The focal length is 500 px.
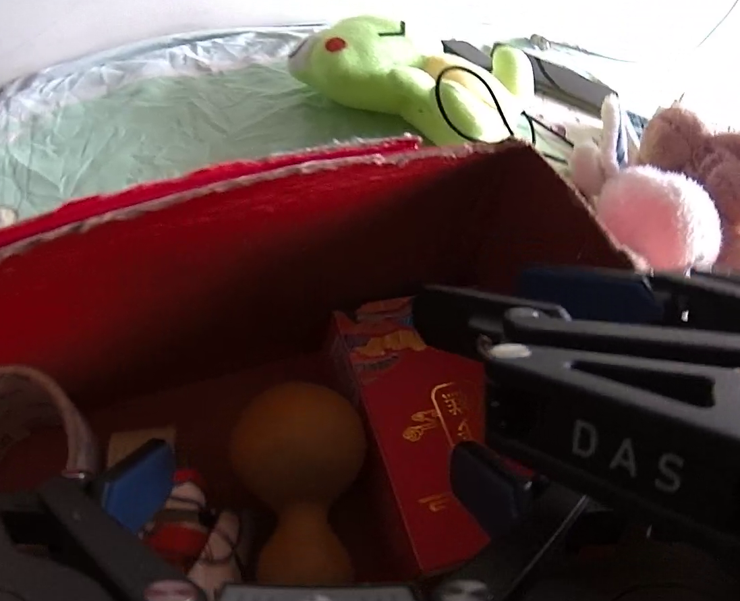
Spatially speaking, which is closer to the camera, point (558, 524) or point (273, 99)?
point (558, 524)

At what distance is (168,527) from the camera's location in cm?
16.3

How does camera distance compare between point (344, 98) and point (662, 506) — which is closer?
point (662, 506)

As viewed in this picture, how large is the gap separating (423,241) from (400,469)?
102mm

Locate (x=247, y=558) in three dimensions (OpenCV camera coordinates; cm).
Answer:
(-4.8, 10.5, 18.0)

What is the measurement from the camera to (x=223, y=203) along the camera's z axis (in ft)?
0.54

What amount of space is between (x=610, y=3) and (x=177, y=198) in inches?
30.17

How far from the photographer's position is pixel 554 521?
78mm

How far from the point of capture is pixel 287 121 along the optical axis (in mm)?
401

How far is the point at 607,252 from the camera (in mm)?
175

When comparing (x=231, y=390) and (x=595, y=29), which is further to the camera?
(x=595, y=29)

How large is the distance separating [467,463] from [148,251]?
0.418ft

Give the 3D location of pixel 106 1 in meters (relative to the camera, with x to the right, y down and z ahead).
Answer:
(-0.266, -0.322, 0.406)

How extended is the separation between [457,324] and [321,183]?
78 millimetres

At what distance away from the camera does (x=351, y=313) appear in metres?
0.24

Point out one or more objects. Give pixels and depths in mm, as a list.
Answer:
- tape roll (2, 423): 193 mm
- red gift packet (413, 429): 207 mm
- orange gourd-shaped toy (298, 471): 188 mm
- red cardboard box (185, 253): 175 mm

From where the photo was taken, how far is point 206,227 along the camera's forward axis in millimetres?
170

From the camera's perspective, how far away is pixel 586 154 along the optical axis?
27.6 cm
